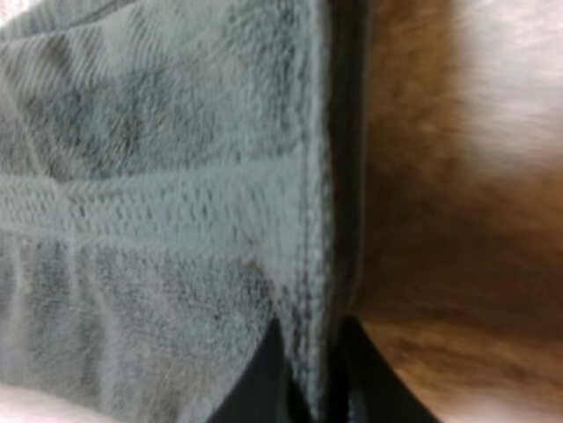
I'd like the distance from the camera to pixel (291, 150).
Approximately 12.5 centimetres
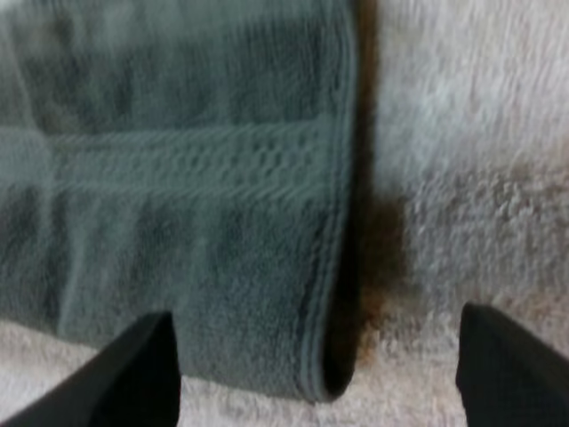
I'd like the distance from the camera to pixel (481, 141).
Approximately 14.7 centimetres
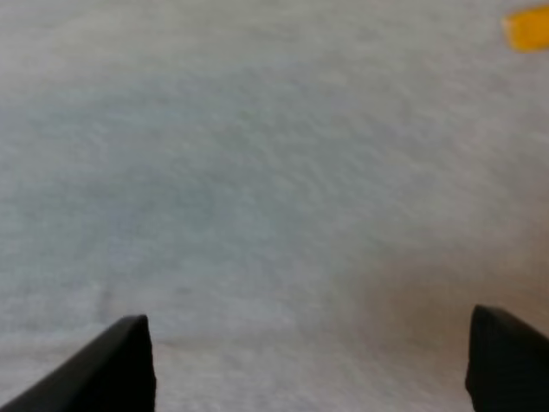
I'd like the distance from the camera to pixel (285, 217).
Approximately 32.2 centimetres
